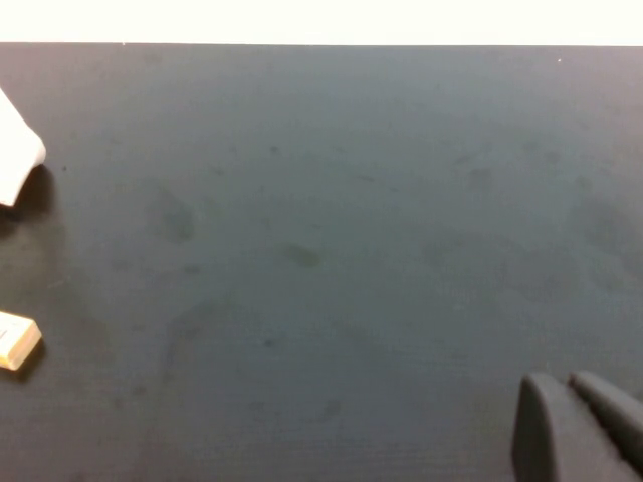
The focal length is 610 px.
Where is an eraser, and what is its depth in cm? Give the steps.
Position in the image: (21, 335)
Edges: (21, 316), (21, 365)
Size in the image = 365 - 316 = 49 px
Physical size ≈ 2.4 cm
Depth = focal length × physical size / size in the image = 610 × 2.4 / 49 = 29.9 cm
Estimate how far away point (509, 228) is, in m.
0.376
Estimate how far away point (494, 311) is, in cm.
32.6
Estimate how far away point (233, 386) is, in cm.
28.7
